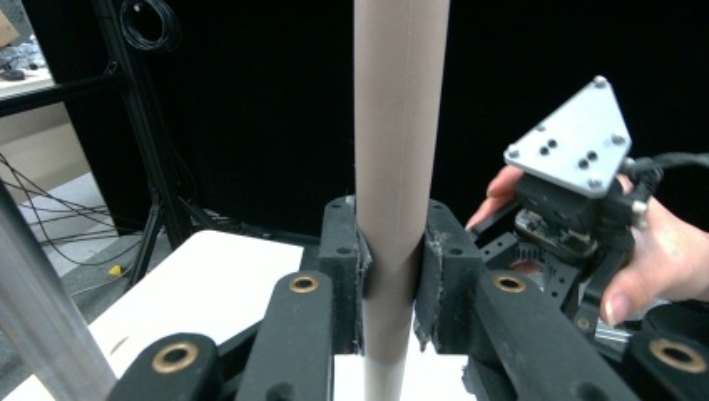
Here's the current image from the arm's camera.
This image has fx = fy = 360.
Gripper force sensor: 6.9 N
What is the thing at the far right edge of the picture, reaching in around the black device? It is a person's hand.
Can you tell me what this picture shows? A black robotic gripper has its jaws around an upright pale beige pole above a white surface, while a person's hand on the right holds a black device with a silver triangular plate, against a dark backdrop.
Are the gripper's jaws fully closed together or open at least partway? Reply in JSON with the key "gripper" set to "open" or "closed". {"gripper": "open"}
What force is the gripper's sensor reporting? The gripper force sensor reports 6.9 N.
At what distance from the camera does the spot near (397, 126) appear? 75 millimeters.
